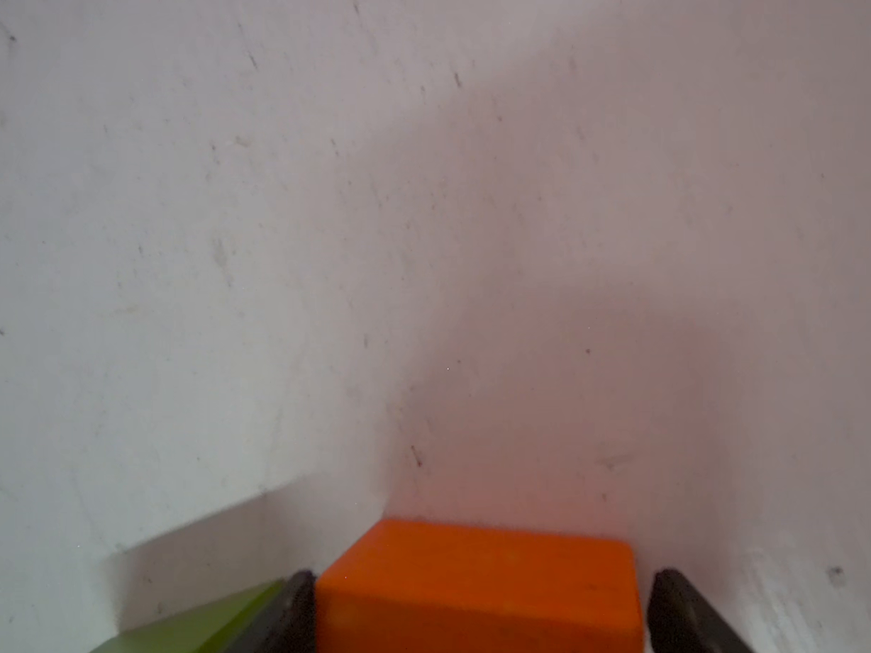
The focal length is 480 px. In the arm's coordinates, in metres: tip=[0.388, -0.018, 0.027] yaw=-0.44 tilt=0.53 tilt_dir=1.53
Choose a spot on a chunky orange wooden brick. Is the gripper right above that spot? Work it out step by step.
Chunky orange wooden brick: pixel (473, 607)
Going straight down, the gripper lands at: (496, 597)
Error right in the image: about -0.001 m
Error up in the image: about 0.005 m (measured in the arm's xy plane; from this camera angle, the point appears below the landing spot)
Image right, in the arm's axes = (cos(yaw), sin(yaw)) = (cos(-0.44), sin(-0.44)) = (0.905, -0.426)
Image up, in the arm's axes = (-sin(yaw), cos(yaw)) = (0.426, 0.905)
Move = error right * image right + error up * image up = -0.001 * (0.905, -0.426) + 0.005 * (0.426, 0.905) = (0.001, 0.005) m
New position = tip + move = (0.388, -0.018) + (0.001, 0.005) = (0.389, -0.013) m
Distance to move = sqrt(0.001^2 + 0.005^2) = 0.005 m
Lined up (within 0.02 m)? 0.005 < 0.02, so yes
